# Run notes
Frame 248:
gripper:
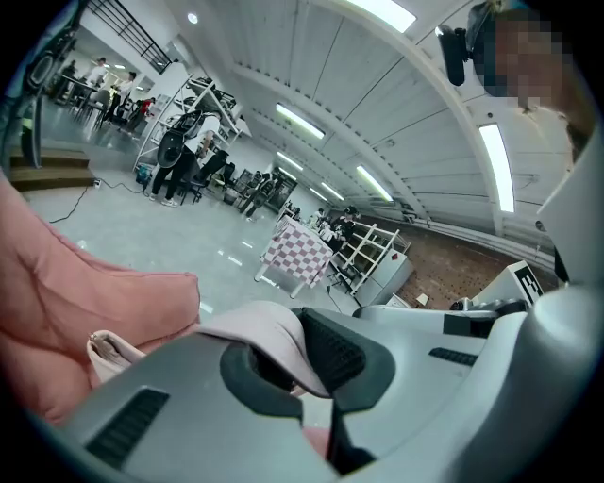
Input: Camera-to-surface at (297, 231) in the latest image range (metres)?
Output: 1.54
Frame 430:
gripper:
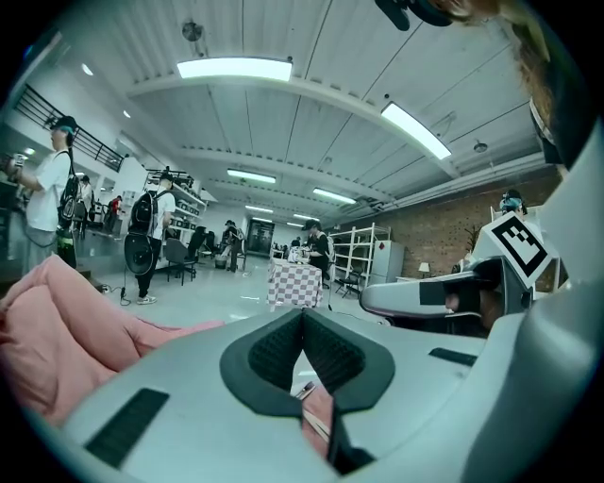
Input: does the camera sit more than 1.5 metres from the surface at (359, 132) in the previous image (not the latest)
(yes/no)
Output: Yes.
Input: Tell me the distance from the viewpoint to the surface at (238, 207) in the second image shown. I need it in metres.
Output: 5.19
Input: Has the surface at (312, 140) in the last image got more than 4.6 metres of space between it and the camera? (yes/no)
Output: No.
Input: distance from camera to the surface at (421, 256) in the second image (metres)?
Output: 2.85
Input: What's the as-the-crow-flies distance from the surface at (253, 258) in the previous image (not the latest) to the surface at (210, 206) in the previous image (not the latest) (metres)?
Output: 1.93
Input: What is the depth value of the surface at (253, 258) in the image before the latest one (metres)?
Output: 2.16
